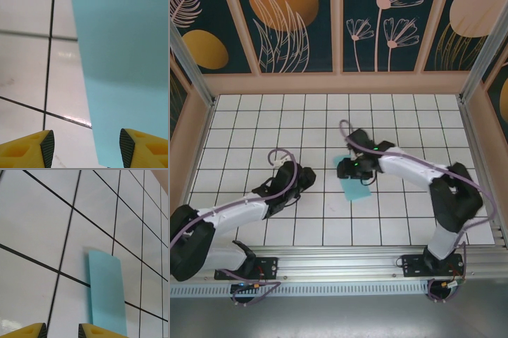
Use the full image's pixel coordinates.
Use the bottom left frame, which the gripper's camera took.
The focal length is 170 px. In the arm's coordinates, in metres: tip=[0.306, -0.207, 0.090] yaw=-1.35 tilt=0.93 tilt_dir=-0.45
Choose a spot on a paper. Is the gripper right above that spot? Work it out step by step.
Paper: pixel (107, 290)
Going straight down, the gripper lands at: (6, 321)
Gap right in the picture ≈ 0.156 m
Gap up in the picture ≈ 0.038 m
Picture right, in the arm's axes = (cos(yaw), sin(yaw)) = (cos(-1.35), sin(-1.35)) = (0.219, -0.976)
Picture up, in the arm's axes = (-sin(yaw), cos(yaw)) = (0.976, 0.219)
Move = gap right × picture right + gap up × picture up = 0.156 × (0.219, -0.976) + 0.038 × (0.976, 0.219) = (0.071, -0.144) m
Target = tip + move = (0.306, -0.207) + (0.071, -0.144) = (0.377, -0.351) m
Distance to move = √(0.071² + (-0.144)²) = 0.161 m
Lined up (within 0.02 m)? 0.161 ≥ 0.02, so no
